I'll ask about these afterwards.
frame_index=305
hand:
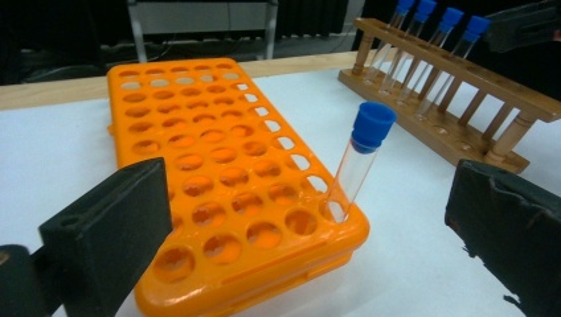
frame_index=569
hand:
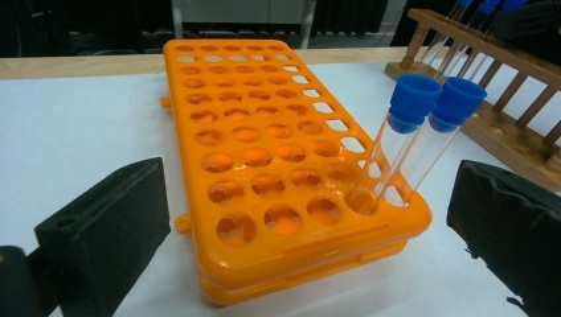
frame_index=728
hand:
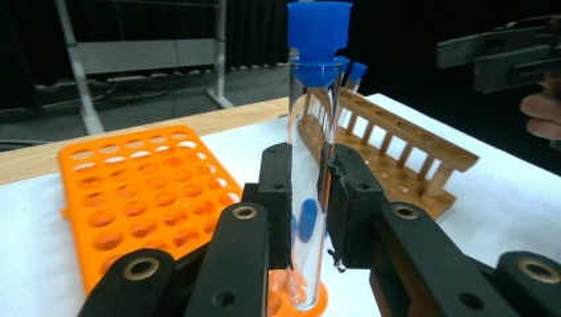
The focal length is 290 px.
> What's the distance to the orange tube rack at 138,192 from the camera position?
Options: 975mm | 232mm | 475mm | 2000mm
232mm
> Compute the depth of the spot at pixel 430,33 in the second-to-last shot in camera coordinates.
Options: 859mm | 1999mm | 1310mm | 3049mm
1310mm
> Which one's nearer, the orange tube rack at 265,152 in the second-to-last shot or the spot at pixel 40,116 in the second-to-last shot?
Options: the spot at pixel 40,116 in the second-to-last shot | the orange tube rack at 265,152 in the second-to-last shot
the orange tube rack at 265,152 in the second-to-last shot
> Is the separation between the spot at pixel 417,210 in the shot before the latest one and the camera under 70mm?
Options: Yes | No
No
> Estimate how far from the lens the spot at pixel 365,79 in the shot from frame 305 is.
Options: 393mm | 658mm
393mm
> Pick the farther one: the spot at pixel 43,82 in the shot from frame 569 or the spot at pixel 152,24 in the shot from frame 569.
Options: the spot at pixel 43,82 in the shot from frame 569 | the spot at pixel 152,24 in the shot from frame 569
the spot at pixel 152,24 in the shot from frame 569
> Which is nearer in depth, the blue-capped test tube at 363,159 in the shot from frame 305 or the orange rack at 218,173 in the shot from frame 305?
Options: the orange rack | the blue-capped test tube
the blue-capped test tube
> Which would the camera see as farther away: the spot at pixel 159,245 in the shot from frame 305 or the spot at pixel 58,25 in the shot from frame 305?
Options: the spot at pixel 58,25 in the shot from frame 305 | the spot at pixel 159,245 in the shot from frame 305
the spot at pixel 58,25 in the shot from frame 305
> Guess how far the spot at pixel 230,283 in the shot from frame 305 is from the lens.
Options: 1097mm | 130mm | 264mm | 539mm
130mm
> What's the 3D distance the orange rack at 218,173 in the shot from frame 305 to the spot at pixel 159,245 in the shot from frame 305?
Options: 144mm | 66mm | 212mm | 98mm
98mm
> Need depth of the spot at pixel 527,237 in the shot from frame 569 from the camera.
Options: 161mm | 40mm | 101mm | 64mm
64mm
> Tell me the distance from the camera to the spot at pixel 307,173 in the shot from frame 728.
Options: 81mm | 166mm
81mm
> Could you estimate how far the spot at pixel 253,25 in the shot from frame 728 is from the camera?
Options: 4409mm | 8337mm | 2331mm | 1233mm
2331mm
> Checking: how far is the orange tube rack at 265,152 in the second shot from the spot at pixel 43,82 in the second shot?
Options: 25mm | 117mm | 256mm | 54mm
256mm
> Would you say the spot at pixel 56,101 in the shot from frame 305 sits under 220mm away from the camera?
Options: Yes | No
No
